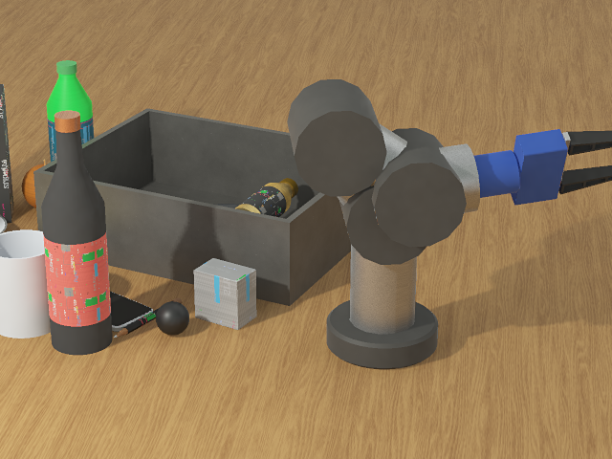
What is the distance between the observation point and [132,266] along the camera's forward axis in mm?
2056

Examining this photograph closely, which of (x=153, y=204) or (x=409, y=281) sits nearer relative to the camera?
(x=409, y=281)

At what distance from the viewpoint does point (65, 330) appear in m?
1.826

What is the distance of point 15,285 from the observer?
1847mm

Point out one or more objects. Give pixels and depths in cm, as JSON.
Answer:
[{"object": "pencil", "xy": [141, 321], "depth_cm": 190.1}, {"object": "ball", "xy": [172, 317], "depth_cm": 186.0}]

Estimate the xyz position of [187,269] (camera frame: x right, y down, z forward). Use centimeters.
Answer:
(-16.0, 5.4, 201.4)

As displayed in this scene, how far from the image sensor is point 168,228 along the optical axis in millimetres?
2003

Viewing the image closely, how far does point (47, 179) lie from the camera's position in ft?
6.782

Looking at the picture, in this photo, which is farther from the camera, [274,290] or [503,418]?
[274,290]

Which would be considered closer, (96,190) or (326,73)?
(96,190)

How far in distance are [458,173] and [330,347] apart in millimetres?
283

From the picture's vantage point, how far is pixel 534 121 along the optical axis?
2621mm

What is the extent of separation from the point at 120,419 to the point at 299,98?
43.2 centimetres

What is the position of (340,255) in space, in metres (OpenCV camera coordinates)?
(0.049, 0.037, 2.090)

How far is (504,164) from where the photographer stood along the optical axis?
1743 millimetres

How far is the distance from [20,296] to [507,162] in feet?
2.048

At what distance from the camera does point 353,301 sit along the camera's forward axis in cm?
182.5

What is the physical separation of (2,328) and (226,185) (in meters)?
0.527
